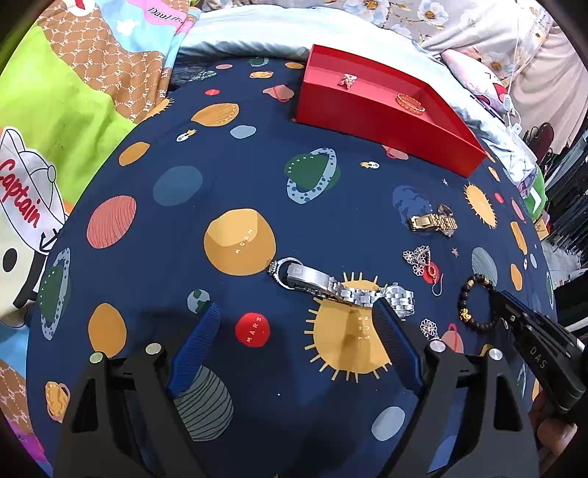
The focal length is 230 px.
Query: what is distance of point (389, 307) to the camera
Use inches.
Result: 4.0 inches
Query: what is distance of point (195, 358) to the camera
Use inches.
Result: 3.1 inches
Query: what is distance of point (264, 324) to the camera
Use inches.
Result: 4.7 inches
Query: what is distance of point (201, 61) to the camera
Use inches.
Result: 12.7 inches
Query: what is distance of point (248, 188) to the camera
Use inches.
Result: 6.4 inches
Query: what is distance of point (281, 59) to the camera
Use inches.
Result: 13.2 inches
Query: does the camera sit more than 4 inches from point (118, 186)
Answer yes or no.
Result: yes
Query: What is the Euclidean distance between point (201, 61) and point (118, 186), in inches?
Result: 14.3 inches
